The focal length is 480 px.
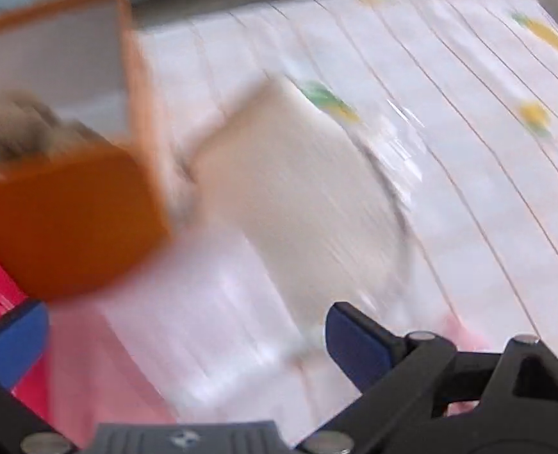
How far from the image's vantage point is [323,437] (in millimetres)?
63

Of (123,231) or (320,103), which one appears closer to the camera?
(123,231)

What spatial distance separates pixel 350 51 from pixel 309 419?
337mm

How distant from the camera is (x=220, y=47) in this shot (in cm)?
44.8

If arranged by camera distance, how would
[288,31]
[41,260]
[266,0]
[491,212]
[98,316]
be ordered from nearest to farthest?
[41,260]
[98,316]
[491,212]
[288,31]
[266,0]

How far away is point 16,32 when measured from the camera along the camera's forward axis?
0.329 m

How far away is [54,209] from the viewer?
0.713 feet

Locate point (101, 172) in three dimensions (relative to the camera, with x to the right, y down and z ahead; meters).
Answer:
(-0.082, -0.025, 0.211)

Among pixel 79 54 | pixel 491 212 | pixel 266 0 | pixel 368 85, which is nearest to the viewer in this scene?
pixel 491 212

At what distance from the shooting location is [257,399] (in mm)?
252

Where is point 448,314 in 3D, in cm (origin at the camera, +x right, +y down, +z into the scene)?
(10.5, 5.3, 27.7)

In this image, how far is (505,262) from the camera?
29.7 centimetres

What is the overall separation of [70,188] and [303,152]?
0.417ft

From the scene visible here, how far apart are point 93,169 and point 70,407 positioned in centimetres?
14.1

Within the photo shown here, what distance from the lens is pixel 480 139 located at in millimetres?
364

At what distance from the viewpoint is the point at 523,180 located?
0.337 meters

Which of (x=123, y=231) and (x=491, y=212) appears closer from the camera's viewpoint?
(x=123, y=231)

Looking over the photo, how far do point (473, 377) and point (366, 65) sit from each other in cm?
38.6

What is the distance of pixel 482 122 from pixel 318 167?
0.196 metres

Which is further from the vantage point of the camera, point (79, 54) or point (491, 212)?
point (79, 54)

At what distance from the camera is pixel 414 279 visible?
0.294 metres

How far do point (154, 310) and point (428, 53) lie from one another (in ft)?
1.199

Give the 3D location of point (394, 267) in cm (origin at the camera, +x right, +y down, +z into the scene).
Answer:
(6.4, 2.2, 26.1)
